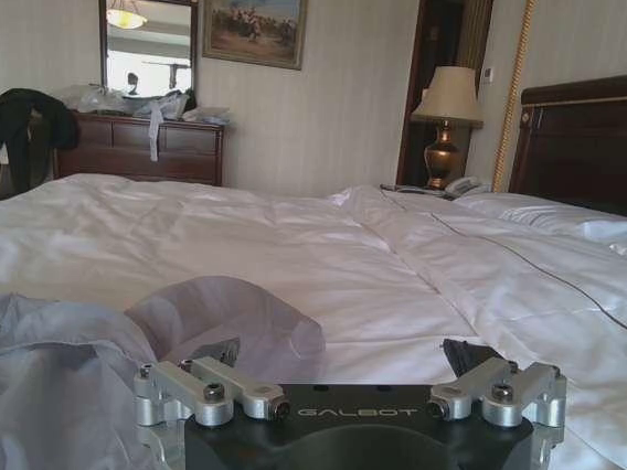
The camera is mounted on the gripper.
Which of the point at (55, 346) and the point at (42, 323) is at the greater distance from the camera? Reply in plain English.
The point at (42, 323) is deeper.

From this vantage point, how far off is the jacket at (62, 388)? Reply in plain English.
29.0cm, roughly.

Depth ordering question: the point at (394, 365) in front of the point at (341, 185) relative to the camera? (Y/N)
Y

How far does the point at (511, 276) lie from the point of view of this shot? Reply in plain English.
The camera is 73.2cm from the point at (511, 276).

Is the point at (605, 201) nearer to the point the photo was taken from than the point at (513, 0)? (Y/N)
Y

